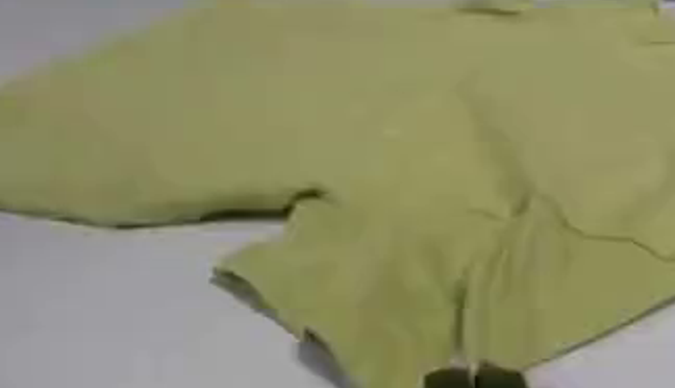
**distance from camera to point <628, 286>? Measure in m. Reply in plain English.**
0.260 meters from the camera.

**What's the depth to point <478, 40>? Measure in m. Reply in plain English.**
Approximately 0.552 meters.

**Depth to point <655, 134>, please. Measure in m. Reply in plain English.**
0.370 meters from the camera.

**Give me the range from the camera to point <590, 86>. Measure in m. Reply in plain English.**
Roughly 0.442 meters from the viewpoint.

